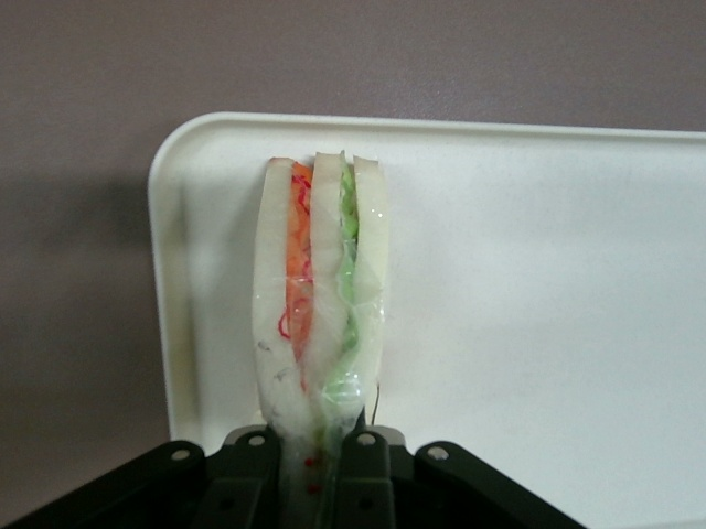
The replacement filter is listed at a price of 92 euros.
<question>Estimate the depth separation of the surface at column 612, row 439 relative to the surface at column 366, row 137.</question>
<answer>approximately 0.060 meters</answer>
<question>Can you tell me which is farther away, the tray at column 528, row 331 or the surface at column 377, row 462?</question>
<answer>the tray at column 528, row 331</answer>
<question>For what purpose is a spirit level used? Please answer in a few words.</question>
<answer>Checking whether a surface is level</answer>
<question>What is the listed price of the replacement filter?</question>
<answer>The replacement filter is listed at 92 euros.</answer>
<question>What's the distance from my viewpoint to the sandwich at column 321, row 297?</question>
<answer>approximately 0.131 meters</answer>
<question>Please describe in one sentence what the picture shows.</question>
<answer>The picture shows a black gripper at a wrapped sandwich with red and green fillings, over a white tray on a greyish-brown surface.</answer>
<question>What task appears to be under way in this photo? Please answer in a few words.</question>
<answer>Picking or placing a wrapped sandwich</answer>
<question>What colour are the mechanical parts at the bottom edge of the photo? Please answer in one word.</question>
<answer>Black</answer>
